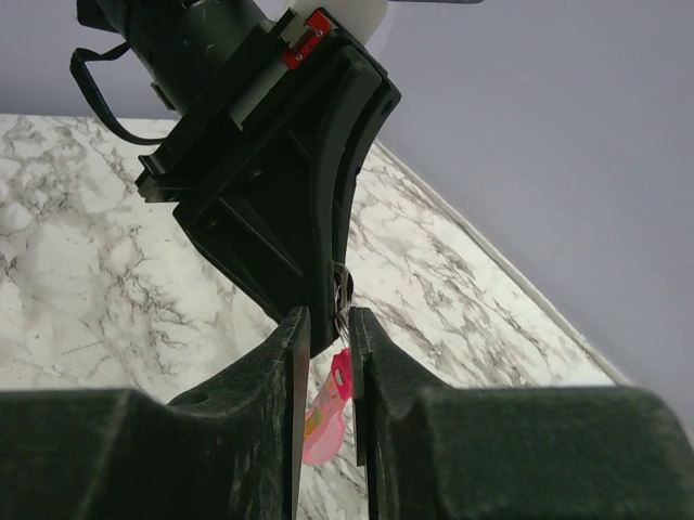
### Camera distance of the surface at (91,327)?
around 0.37 m

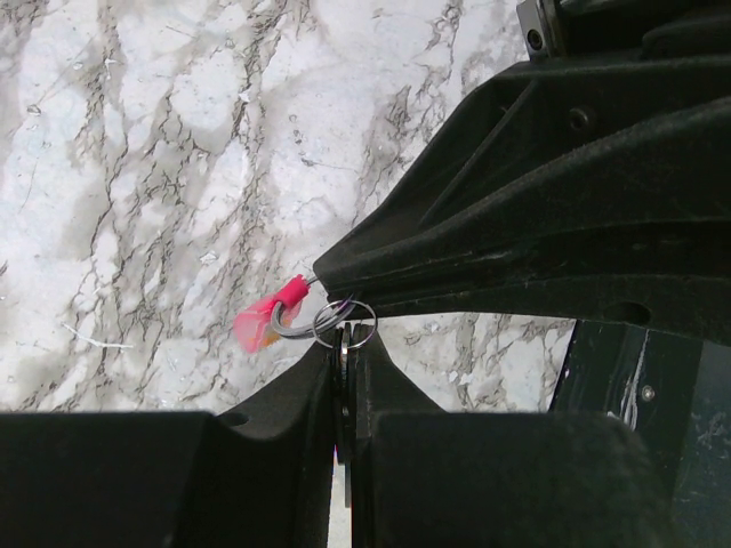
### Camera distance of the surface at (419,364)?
around 0.32 m

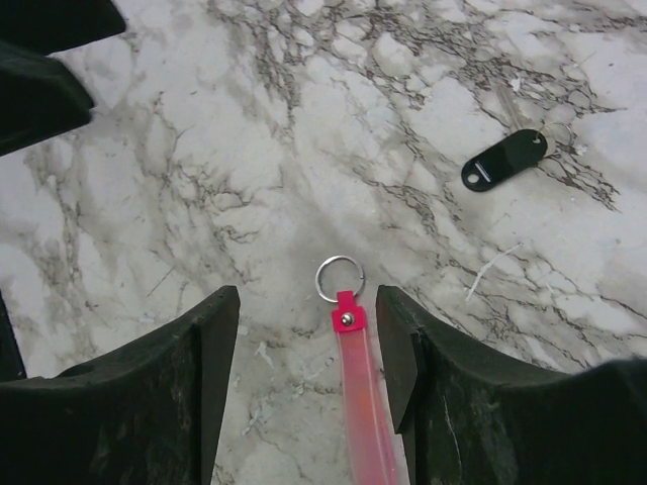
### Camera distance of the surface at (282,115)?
around 0.29 m

